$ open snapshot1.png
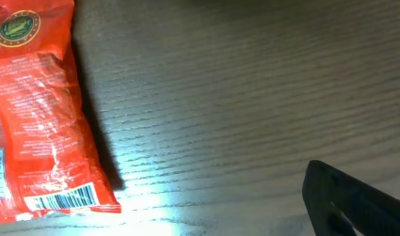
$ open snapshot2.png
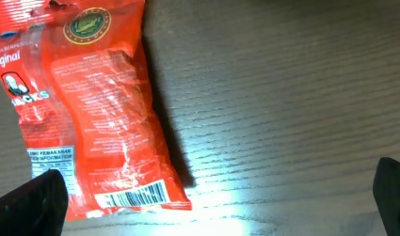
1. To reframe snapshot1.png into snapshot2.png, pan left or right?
Left.
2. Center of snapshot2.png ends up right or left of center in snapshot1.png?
Left.
